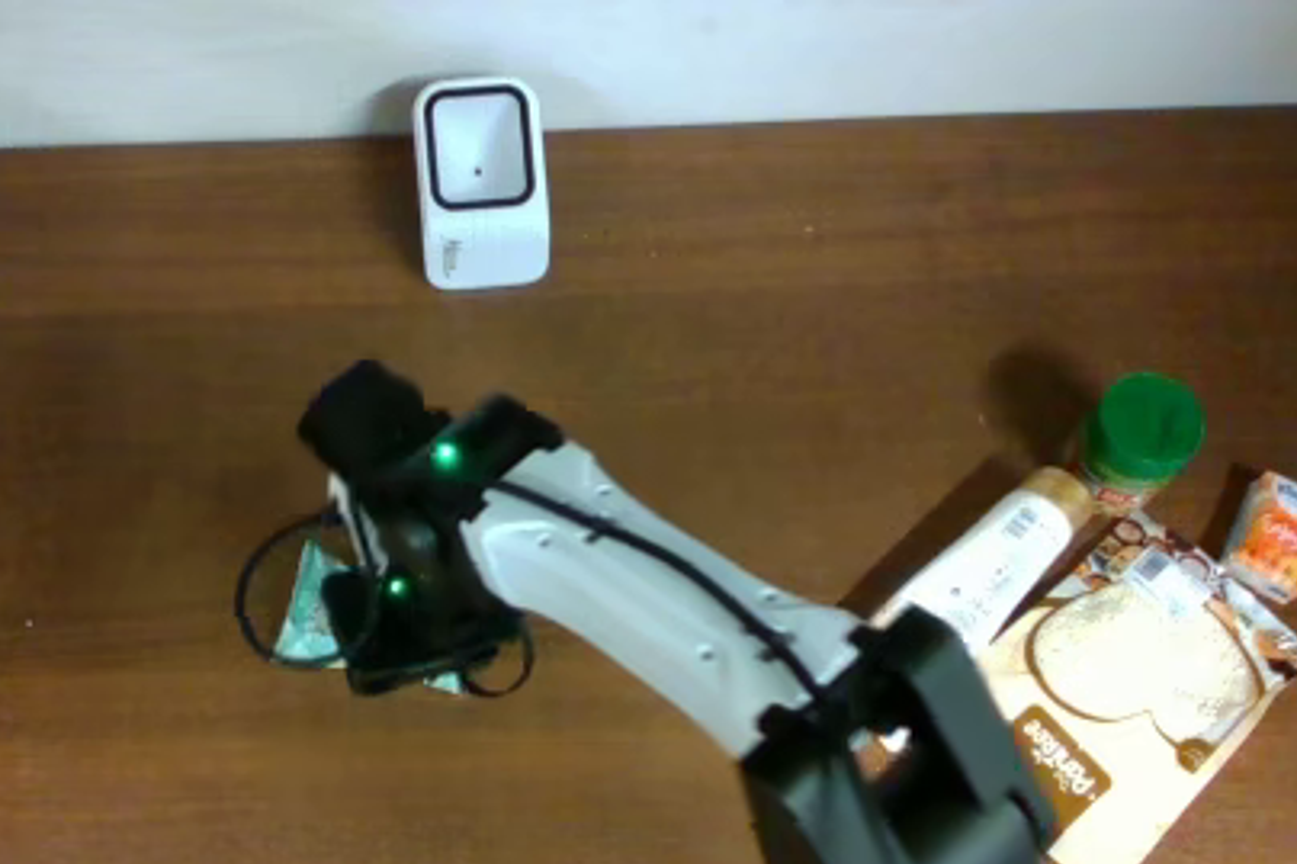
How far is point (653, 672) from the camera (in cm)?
57.8
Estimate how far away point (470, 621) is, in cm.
77.4
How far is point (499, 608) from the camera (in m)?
0.824
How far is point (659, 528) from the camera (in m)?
0.585
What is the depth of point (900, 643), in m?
0.509
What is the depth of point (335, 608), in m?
0.795
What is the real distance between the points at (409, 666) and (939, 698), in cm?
34.3
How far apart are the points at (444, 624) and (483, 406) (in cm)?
14.8
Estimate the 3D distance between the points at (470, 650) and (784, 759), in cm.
33.1
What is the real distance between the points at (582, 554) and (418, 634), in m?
0.209
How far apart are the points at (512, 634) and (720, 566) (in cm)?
26.9
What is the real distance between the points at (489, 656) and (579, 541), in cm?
25.0
